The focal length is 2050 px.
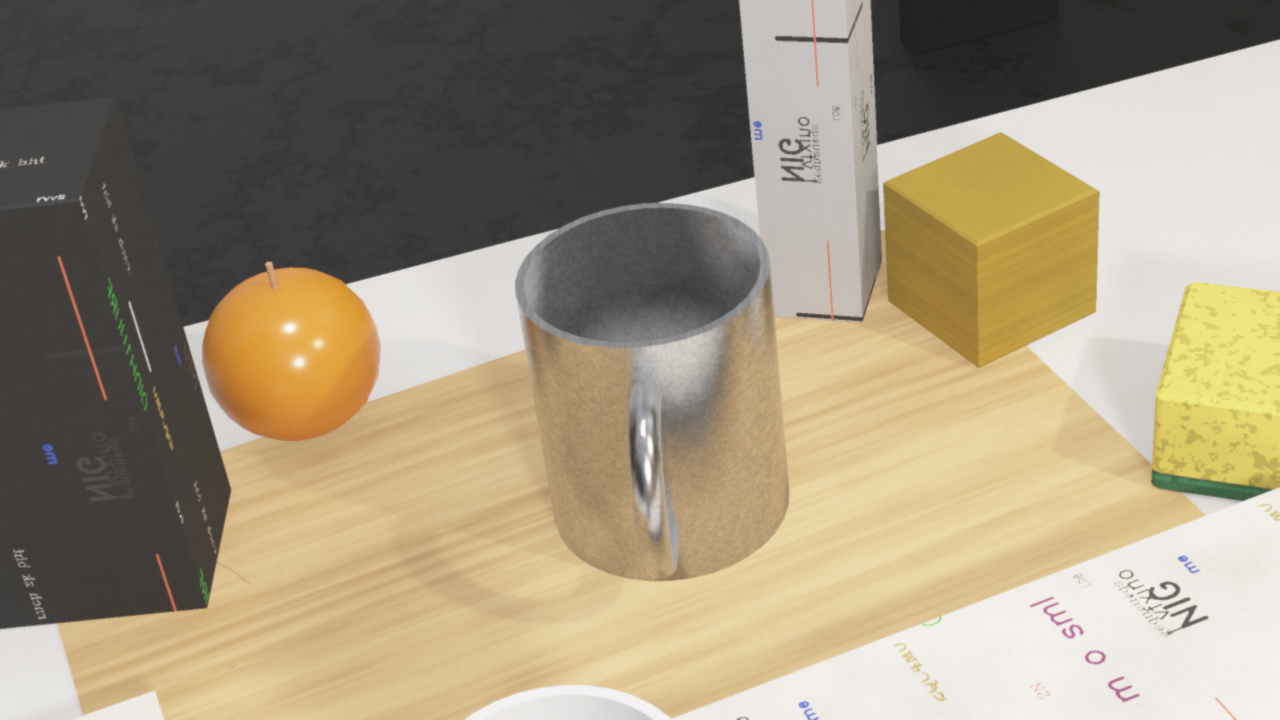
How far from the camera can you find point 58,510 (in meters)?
0.664

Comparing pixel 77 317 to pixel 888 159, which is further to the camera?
pixel 888 159

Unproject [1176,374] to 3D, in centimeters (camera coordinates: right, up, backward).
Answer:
(17.6, -0.5, -67.2)

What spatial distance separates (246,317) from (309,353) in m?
0.027

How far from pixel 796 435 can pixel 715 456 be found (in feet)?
0.283

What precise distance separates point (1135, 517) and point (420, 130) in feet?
5.351

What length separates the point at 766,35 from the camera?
718mm

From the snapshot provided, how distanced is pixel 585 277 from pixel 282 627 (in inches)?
6.07

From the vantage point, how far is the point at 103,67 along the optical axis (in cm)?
243.5

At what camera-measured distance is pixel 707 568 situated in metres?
0.677

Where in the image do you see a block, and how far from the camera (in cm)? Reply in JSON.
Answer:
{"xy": [991, 247], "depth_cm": 72.3}

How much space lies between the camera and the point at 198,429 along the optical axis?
2.308 ft

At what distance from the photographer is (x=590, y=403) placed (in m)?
0.640

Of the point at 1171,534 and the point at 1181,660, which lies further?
the point at 1171,534

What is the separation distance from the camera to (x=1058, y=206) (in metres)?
0.733

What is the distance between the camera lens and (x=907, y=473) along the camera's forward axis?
27.92 inches

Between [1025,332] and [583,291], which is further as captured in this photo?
[1025,332]

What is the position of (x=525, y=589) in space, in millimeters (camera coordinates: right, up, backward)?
(-38, -76, -682)
